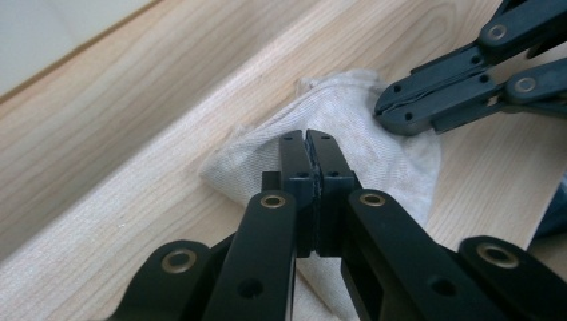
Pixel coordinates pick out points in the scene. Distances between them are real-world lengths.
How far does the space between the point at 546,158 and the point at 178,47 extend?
212mm

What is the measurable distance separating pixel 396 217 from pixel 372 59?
4.34 inches

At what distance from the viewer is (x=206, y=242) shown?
113 mm

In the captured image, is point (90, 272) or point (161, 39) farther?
point (161, 39)

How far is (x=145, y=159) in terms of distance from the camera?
112 mm

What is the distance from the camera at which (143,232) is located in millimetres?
107

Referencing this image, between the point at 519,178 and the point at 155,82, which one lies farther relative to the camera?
the point at 519,178

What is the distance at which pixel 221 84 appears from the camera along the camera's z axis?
0.13 m

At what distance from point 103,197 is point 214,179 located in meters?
0.04

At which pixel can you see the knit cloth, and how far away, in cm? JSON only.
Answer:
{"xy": [361, 142], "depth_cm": 10.6}

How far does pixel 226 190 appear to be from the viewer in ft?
0.35

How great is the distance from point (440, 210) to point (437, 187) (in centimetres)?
1.1

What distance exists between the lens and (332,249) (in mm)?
81

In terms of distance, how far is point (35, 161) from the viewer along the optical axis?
10.2 centimetres

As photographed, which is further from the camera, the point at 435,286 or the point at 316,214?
the point at 316,214

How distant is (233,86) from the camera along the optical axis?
128 mm

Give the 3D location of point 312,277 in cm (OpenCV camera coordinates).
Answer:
(1.0, 4.2, 10.4)

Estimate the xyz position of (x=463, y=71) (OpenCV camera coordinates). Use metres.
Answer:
(0.065, -0.032, 0.104)
